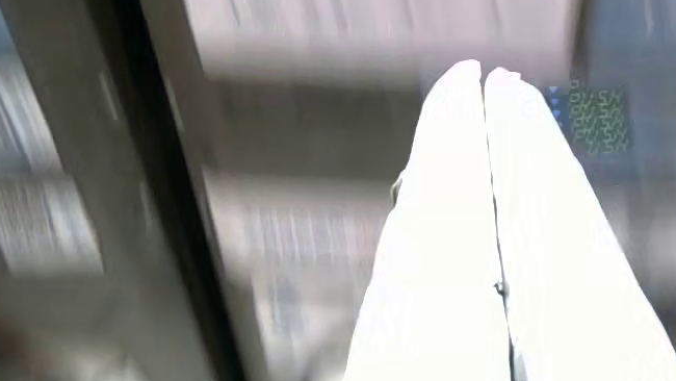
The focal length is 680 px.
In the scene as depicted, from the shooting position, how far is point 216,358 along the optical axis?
80.6 centimetres

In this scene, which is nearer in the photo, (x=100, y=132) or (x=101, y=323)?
(x=100, y=132)

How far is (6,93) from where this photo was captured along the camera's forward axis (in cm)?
58.2

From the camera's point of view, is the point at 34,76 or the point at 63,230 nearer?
the point at 34,76

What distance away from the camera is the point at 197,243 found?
69.0cm

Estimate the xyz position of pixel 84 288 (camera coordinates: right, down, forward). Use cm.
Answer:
(-25.5, 9.8, 73.9)

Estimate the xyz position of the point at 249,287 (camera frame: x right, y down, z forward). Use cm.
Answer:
(-8.6, 9.5, 70.1)

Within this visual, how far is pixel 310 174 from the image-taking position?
591 millimetres

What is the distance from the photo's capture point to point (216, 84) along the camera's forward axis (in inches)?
21.34

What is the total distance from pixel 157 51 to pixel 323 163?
15.8 cm

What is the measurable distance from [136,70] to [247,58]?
0.095 m

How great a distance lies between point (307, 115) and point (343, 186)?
7.9 cm

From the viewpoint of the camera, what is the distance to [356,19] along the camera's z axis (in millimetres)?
489

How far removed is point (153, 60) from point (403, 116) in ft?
0.656

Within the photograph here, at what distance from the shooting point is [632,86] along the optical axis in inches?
19.64

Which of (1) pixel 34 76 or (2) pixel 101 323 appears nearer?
(1) pixel 34 76

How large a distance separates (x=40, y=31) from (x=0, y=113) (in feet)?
0.305

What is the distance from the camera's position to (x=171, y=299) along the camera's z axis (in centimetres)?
74.2

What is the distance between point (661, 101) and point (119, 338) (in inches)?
24.15

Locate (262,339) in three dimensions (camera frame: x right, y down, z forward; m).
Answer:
(-0.078, 0.157, 0.754)

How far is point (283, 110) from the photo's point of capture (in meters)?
0.551
